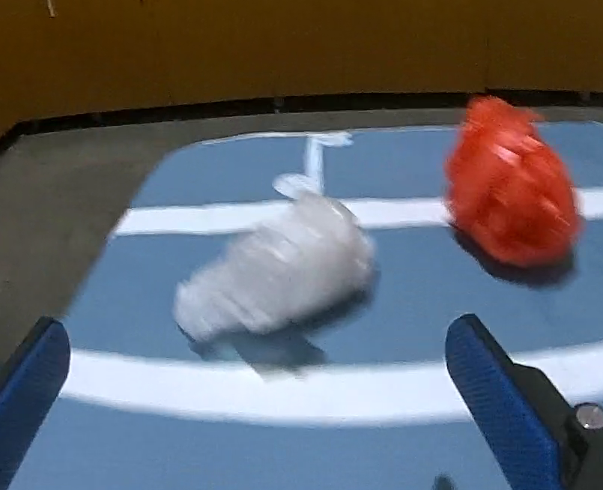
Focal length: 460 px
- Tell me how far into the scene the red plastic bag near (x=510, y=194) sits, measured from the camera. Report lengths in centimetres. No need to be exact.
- about 22 cm
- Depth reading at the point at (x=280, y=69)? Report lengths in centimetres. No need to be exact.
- about 148 cm
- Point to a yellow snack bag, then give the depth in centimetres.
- not in this picture
